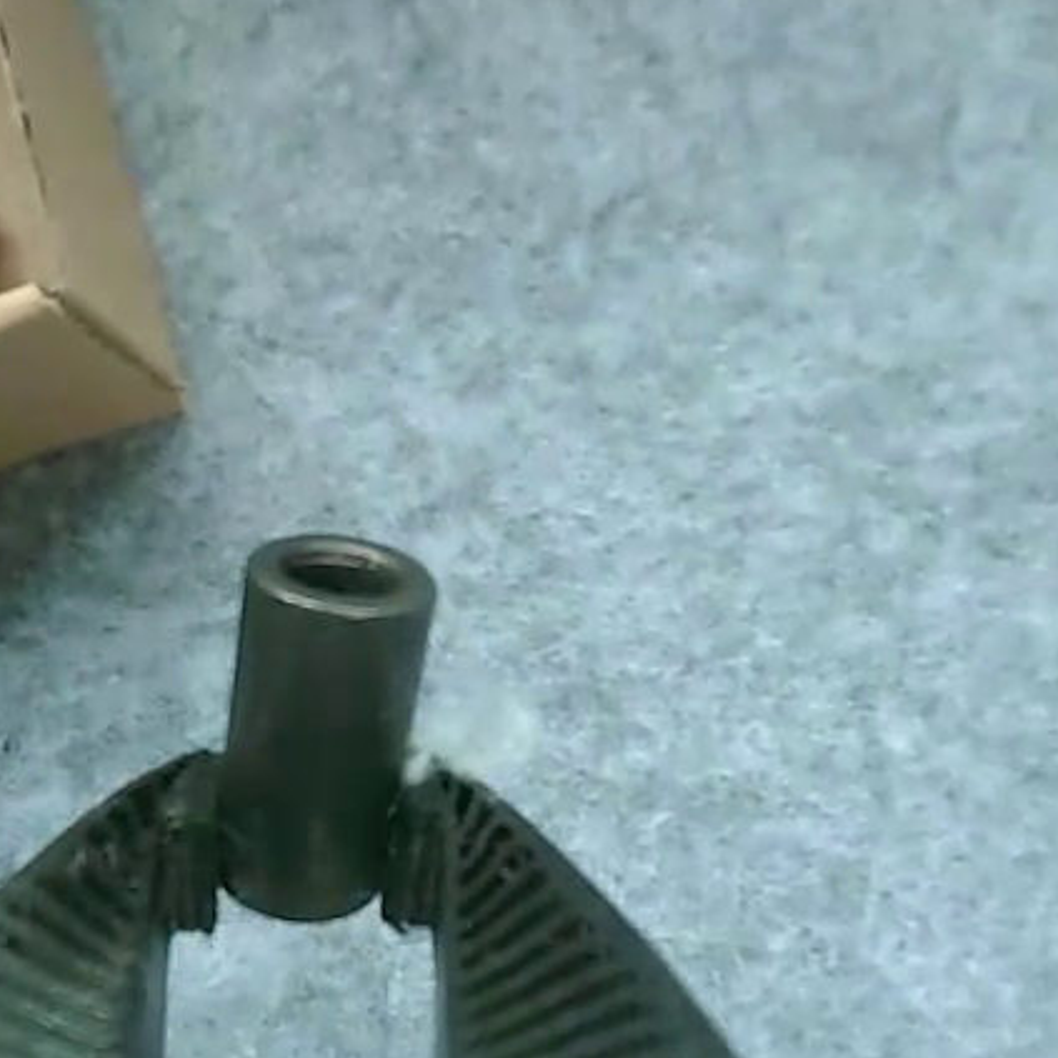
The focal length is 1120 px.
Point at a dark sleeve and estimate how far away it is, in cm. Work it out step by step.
Pixel: (326, 696)
Edge pixels: (285, 919), (349, 539)
Apparent size = √((349 − 285)² + (919 − 539)²) = 385 px
True size ≈ 3.9 cm
Distance = focal length × true size ÷ apparent size = 1120 × 3.9 ÷ 385 = 11.3 cm
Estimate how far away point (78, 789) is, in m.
0.19
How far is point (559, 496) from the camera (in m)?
0.18
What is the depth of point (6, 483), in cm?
19.9
